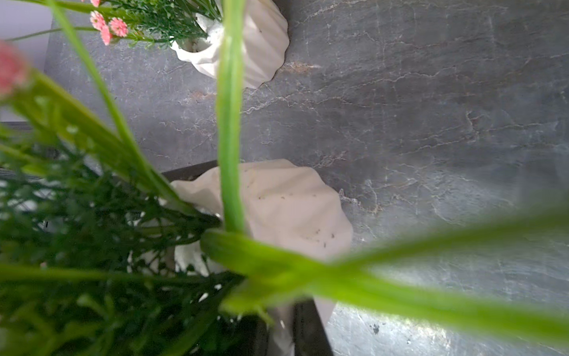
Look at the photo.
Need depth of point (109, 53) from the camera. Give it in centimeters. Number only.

40.4

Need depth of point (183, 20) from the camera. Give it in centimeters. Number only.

18.7

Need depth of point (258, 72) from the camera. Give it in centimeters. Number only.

25.0

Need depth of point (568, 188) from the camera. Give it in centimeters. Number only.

17.9

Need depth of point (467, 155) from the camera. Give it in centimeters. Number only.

20.2

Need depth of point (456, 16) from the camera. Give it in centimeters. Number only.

20.0

